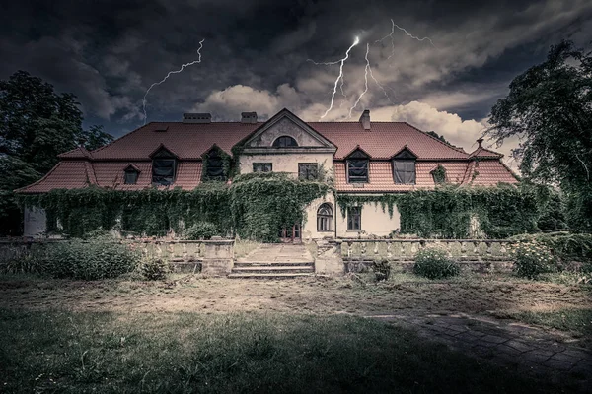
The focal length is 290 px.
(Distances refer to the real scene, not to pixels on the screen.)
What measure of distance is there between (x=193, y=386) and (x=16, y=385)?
210 cm

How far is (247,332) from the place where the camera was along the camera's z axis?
5.07 m

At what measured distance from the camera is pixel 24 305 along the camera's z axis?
6801 millimetres

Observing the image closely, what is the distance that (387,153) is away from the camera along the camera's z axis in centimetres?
2192

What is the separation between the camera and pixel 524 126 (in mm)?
8078

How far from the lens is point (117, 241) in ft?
37.8

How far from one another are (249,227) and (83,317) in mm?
13529

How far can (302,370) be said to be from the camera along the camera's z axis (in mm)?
3723

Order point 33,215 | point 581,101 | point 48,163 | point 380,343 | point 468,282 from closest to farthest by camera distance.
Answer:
point 380,343 → point 581,101 → point 468,282 → point 33,215 → point 48,163

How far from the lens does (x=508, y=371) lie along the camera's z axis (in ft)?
12.0

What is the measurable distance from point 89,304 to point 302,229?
46.3ft

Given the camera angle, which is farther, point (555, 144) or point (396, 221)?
point (396, 221)

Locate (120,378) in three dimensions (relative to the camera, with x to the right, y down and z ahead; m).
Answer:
(-2.24, 2.33, 3.65)

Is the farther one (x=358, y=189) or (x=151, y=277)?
(x=358, y=189)

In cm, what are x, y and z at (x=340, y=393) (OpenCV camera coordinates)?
(52, 226, 328)

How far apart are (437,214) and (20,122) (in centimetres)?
3232

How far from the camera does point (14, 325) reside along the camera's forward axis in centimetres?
529

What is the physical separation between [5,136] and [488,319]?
31844 millimetres

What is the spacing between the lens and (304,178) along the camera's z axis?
20500mm

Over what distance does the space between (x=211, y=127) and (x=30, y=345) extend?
73.6 ft

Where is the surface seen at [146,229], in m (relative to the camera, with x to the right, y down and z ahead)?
(-10.55, 2.26, 20.12)

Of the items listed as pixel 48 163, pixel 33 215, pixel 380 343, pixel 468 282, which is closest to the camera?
pixel 380 343

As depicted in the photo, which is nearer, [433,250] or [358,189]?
[433,250]
